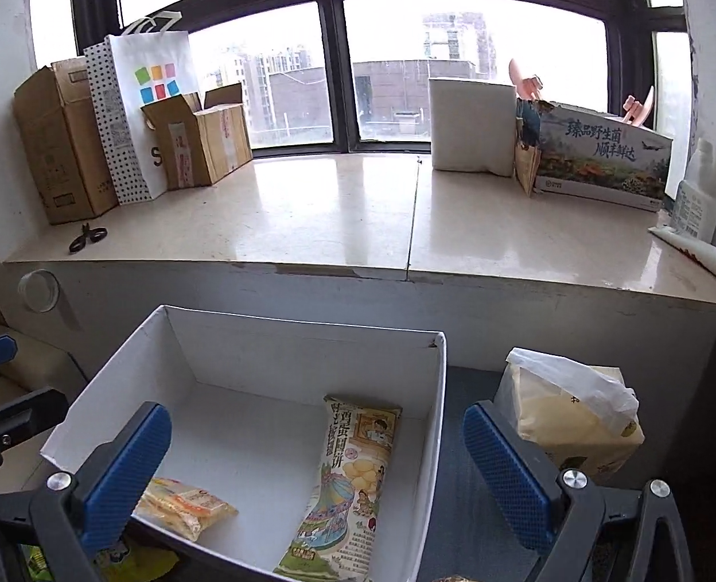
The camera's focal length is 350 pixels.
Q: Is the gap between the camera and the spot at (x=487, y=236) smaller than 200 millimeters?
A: no
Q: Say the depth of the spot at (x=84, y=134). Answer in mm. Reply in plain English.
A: It's about 537 millimeters away.
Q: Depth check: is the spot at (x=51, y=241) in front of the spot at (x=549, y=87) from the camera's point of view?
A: yes
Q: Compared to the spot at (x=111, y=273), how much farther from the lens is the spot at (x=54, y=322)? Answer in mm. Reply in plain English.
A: Something like 135 millimeters.
